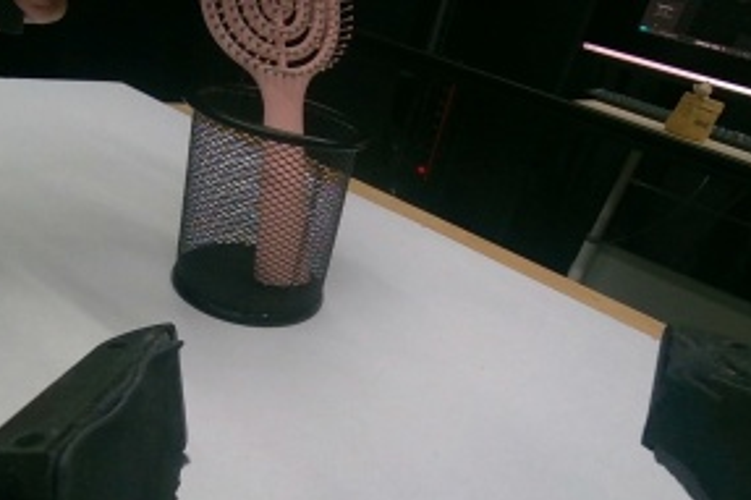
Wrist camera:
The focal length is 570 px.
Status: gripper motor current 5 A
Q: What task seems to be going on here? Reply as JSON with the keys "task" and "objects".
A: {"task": "seemingly putting a hairbrush into a mesh holder or taking it out", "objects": ["pink hairbrush", "black mesh holder"]}
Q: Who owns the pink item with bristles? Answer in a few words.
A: Can't tell from the photo.
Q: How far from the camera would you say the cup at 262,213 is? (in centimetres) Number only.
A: 25.9
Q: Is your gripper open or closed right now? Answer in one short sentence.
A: My gripper is open, with its two jaws spread wide apart.
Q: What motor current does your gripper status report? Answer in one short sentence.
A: The gripper motor current is reported as 5 A.
